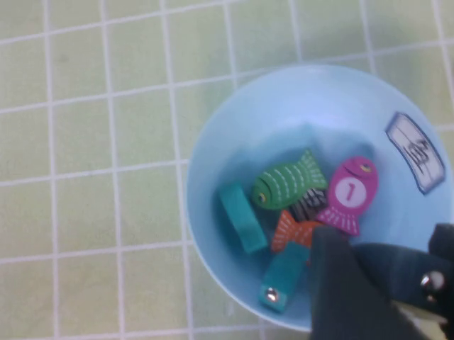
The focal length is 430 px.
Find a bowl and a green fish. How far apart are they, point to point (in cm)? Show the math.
Bowl: at (338, 111), depth ≈ 23.4 cm
Green fish: at (282, 184), depth ≈ 23.3 cm
Difference across the image ≈ 5.0 cm
Depth difference = 23.4 - 23.3 = 0.1 cm
Straight-line distance = √(difference across the image² + depth difference²) = √(5.0² + 0.1²) = 5.0 cm
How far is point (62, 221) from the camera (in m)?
0.27
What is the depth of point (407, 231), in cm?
21.4
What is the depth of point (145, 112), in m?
0.28
